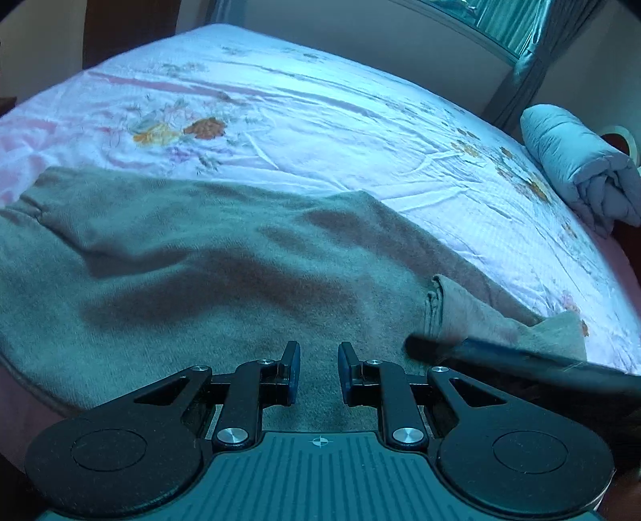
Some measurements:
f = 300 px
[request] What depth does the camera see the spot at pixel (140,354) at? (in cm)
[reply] It's 15 centimeters away.
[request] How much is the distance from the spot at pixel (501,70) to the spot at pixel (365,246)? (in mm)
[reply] Close to 1829 millimeters.
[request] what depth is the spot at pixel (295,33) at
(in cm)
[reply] Its depth is about 120 centimeters.
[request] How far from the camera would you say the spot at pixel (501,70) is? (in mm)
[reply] I'd say 1200 millimeters.
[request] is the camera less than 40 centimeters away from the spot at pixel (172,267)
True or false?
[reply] true
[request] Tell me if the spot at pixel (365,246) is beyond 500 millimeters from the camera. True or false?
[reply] false
